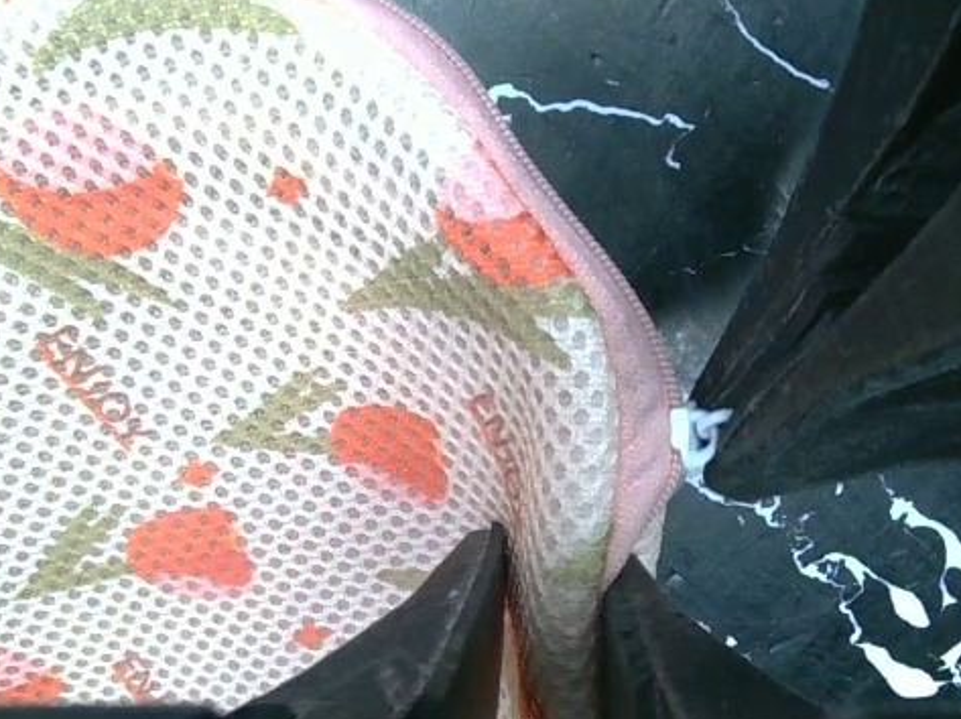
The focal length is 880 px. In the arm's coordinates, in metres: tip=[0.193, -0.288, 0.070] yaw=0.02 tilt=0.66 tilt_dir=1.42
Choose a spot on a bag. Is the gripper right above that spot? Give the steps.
Bag: pixel (183, 321)
Where the gripper would land: (547, 557)
Offset right in the image ≈ -0.056 m
Offset up in the image ≈ 0.040 m
Image right, in the arm's axes = (cos(yaw), sin(yaw)) = (cos(0.02), sin(0.02)) = (1.000, 0.020)
Image up, in the arm's axes = (-sin(yaw), cos(yaw)) = (-0.020, 1.000)
Move = offset right × image right + offset up × image up = -0.056 × (1.000, 0.020) + 0.040 × (-0.020, 1.000) = (-0.057, 0.039) m
New position = tip + move = (0.193, -0.288) + (-0.057, 0.039) = (0.136, -0.249) m
Length of the move = √((-0.057)² + 0.039²) = 0.069 m
Lined up (within 0.02 m)? 0.069 ≥ 0.02, so no
